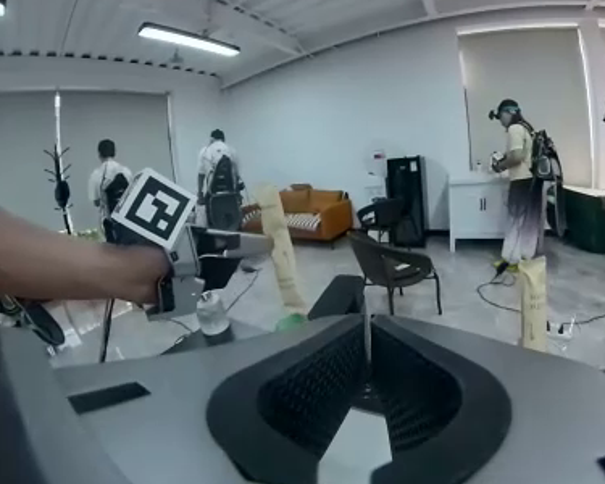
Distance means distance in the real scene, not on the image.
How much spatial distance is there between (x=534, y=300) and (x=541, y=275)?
3.4 centimetres

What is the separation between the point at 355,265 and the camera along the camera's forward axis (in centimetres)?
249.1

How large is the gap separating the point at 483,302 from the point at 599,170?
89.77 inches

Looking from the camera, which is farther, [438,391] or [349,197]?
[349,197]

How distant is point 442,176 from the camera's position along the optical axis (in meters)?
2.45

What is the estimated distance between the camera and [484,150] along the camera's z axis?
2.11 meters

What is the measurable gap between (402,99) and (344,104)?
78.3 centimetres

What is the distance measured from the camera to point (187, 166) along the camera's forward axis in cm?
393.8

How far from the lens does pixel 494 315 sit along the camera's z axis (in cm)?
128.2

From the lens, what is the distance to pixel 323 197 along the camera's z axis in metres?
3.32

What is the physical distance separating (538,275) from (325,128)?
329.7cm

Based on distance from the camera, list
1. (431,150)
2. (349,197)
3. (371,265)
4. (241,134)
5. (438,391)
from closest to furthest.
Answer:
(438,391)
(371,265)
(431,150)
(349,197)
(241,134)

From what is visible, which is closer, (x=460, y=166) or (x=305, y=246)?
(x=460, y=166)

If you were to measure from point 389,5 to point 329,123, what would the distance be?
1.67 m

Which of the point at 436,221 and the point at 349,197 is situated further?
the point at 349,197

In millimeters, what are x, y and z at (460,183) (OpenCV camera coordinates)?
(1514, -540, 1973)

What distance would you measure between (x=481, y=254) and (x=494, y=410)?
2578mm

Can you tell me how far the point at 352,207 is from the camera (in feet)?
10.71

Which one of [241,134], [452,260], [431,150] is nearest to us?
[452,260]

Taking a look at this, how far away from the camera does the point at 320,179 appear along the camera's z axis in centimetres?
341.2

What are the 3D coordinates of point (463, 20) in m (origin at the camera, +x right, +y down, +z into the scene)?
(1.688, -2.510, 1.632)

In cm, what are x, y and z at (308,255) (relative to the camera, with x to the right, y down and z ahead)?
(7.4, 16.3, 295.3)

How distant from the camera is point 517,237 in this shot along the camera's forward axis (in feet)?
4.83
